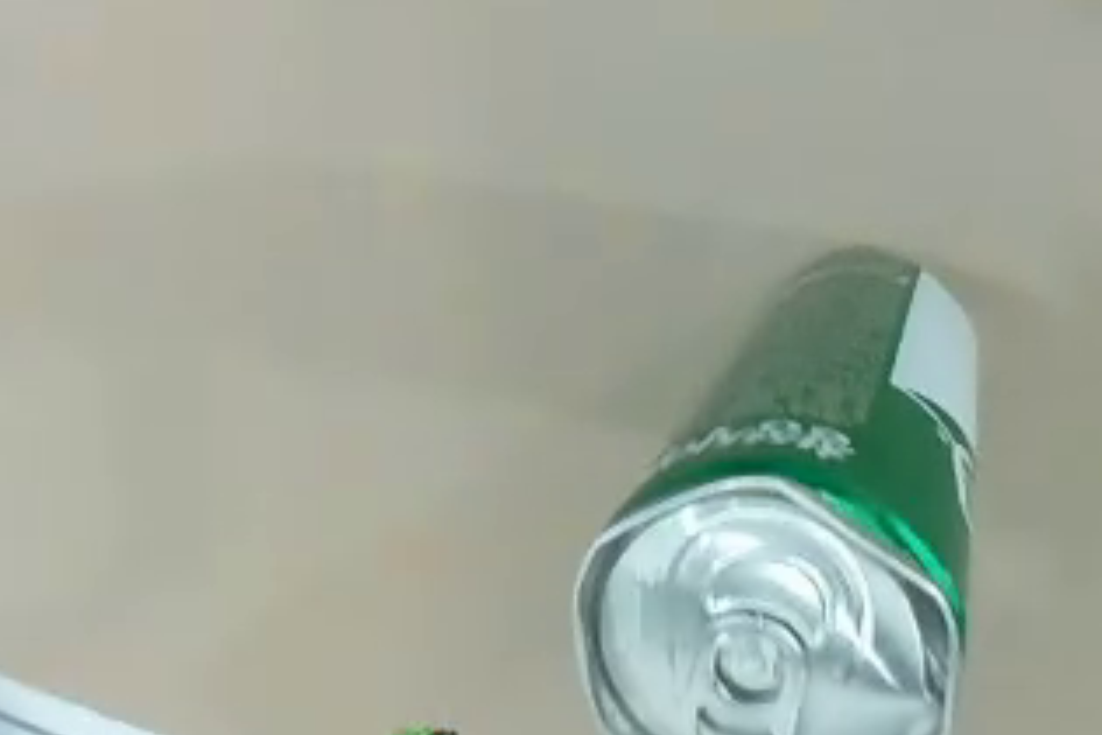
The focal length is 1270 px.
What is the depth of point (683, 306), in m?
0.268
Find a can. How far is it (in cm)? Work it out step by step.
Location: (771, 610)
Edges: (616, 514), (968, 537)
Span in pixels = √((968 − 616)² + (537 − 514)²) = 353 px
Real span ≈ 4.8 cm
Distance = focal length × real span / span in pixels = 1270 × 4.8 / 353 = 17.3 cm
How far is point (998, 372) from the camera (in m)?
0.259
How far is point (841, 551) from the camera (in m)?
0.155
